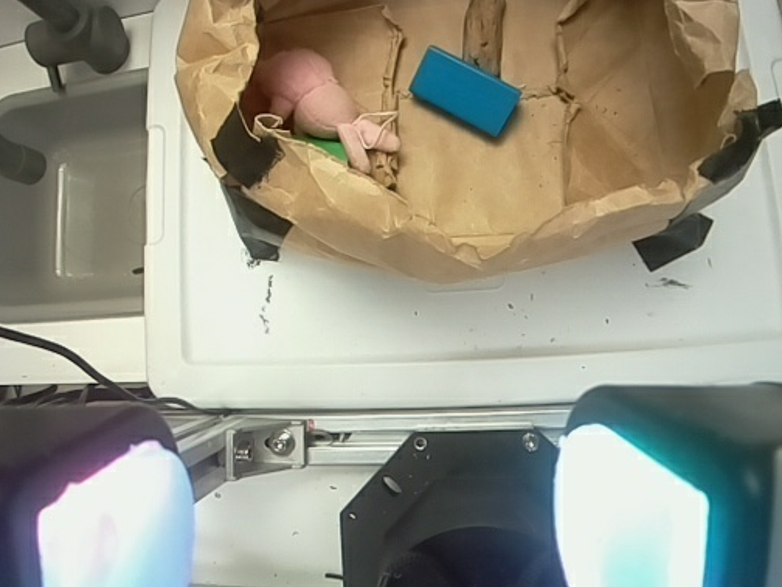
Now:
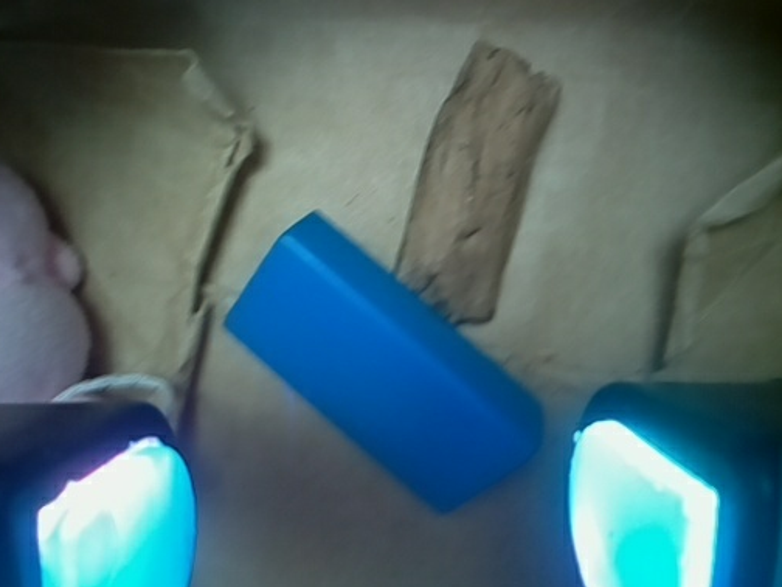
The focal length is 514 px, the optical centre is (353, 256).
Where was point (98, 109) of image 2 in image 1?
[339, 37]
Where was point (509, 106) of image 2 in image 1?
[489, 3]
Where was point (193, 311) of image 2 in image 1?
[392, 94]
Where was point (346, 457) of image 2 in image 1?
[457, 135]
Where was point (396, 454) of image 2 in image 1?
[476, 113]
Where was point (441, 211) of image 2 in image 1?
[474, 39]
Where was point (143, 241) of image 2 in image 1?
[366, 78]
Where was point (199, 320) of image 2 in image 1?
[395, 97]
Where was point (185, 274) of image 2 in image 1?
[386, 82]
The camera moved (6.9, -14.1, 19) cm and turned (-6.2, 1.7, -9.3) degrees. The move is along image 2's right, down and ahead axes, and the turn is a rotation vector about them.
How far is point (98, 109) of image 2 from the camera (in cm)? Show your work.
Same point in image 1: (339, 37)
Lens distortion: small
With the camera's turn undone = (339, 37) rotated by (6.2, -1.7, 9.3) degrees = (365, -33)
Disparity in x = 365 − 98 = 267 px
Pixels from centre = 365 − 353 = 12 px
Depth = (focal length × move right − pixels from centre × move ahead) / disparity = (514 × 6.9 − 12 × 19) / 267 = (3546.6 − 228) / 267 = 3318.6 / 267 = 12.4 cm
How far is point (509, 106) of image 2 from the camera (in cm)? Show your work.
Same point in image 1: (489, 3)
Lens distortion: small
With the camera's turn undone = (489, 3) rotated by (6.2, -1.7, 9.3) degrees = (526, -41)
Disparity in y = -41 − 106 = -147 px
Pixels from centre = -41 − 256 = -297 px
Depth = (focal length × move down − pixels from centre × move ahead) / disparity = (514 × (-14.1) − (-297) × 19) / (-147) = (-7247.4 − (-5643)) / (-147) = -1604.4 / (-147) = 10.9 cm
